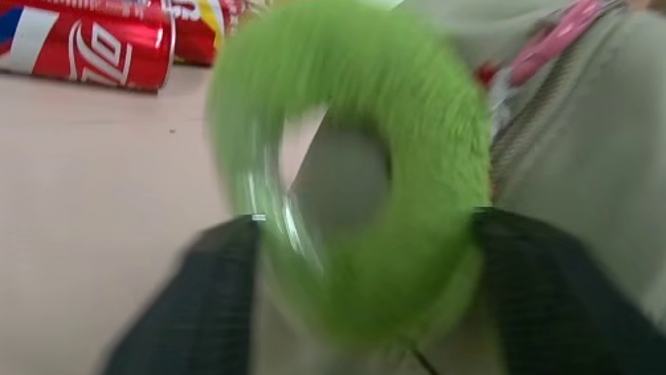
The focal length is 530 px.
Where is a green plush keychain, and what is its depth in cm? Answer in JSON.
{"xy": [392, 284], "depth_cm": 10.8}
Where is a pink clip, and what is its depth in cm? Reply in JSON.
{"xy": [556, 36], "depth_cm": 10.8}
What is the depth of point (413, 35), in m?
0.107
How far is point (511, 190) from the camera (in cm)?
11.0
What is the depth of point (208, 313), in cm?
7.3
